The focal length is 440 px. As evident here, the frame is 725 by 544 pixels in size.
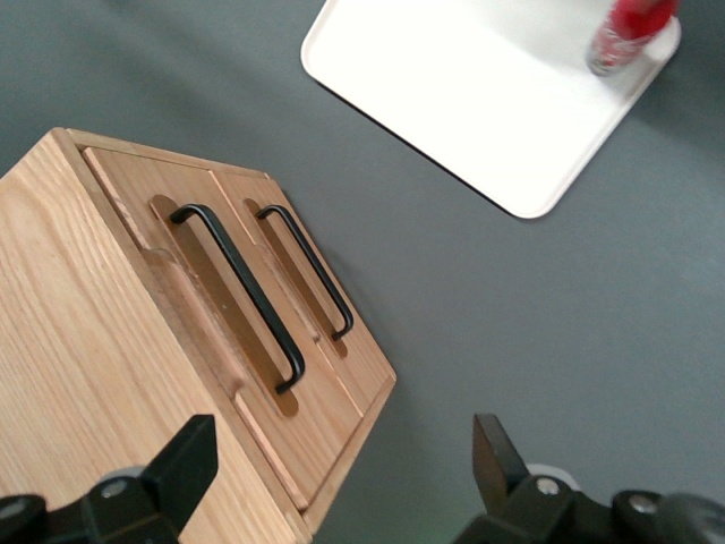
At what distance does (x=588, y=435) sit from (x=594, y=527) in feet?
1.826

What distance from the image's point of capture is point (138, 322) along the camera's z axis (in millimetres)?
297

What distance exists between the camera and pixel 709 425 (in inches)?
20.83

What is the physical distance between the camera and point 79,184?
29.4 centimetres

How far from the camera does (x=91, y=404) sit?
31.8 centimetres

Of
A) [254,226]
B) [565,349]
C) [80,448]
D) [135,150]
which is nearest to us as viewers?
[80,448]

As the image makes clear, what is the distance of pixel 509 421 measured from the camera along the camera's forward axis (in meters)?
0.588

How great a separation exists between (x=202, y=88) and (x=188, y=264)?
397mm

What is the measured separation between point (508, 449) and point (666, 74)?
0.551m

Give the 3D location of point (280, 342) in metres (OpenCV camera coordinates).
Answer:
(-0.069, 0.055, 0.344)

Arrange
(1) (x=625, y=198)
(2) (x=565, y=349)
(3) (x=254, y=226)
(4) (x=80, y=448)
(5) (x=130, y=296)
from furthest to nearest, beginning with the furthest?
1. (2) (x=565, y=349)
2. (1) (x=625, y=198)
3. (3) (x=254, y=226)
4. (4) (x=80, y=448)
5. (5) (x=130, y=296)

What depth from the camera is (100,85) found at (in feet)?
2.181

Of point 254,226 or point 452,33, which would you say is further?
point 452,33

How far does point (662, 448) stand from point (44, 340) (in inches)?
26.53

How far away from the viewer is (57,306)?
0.313m

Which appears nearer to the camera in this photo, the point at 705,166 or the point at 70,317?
the point at 70,317

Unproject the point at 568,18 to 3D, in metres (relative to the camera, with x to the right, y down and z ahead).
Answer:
(0.233, -0.296, 0.503)

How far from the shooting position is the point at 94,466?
0.327 meters

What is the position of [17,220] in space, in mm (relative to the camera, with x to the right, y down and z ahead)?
(-252, -37, 310)

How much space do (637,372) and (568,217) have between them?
0.699ft

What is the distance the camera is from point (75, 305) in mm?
308

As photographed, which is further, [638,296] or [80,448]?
[638,296]

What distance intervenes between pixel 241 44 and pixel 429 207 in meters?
0.346
